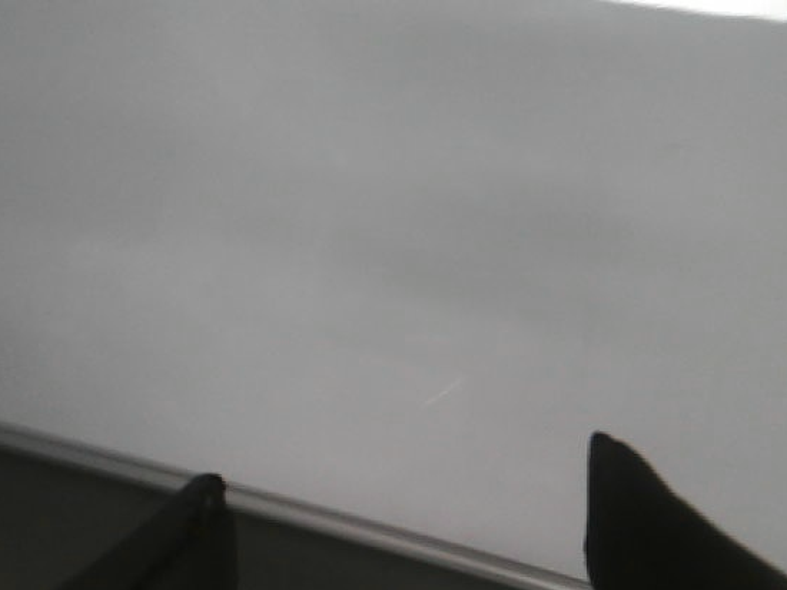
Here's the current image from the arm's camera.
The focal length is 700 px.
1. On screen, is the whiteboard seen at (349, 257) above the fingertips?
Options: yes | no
yes
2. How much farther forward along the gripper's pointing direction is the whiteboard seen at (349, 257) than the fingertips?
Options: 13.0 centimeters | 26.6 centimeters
26.6 centimeters
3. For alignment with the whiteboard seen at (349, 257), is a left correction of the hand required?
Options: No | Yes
Yes
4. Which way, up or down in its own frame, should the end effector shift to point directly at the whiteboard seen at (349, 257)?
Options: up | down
down
